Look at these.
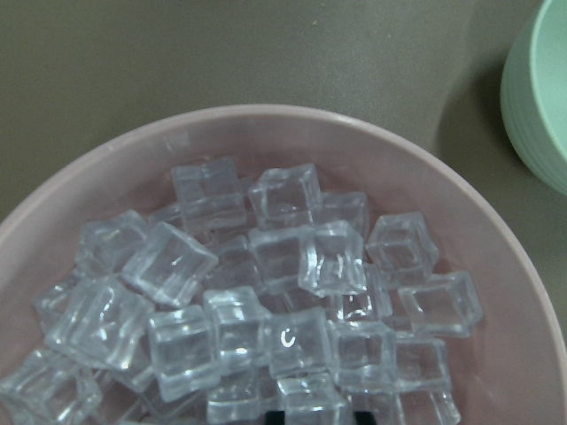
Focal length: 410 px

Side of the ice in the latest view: left.
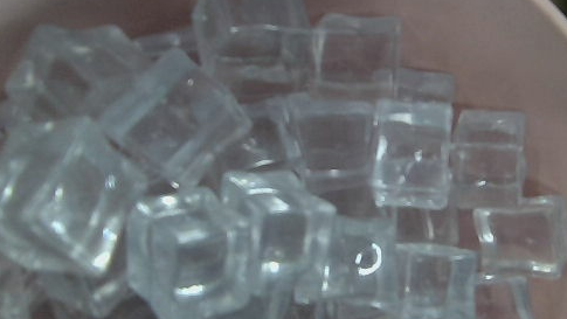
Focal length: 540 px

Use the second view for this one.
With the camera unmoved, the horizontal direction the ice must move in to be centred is left.
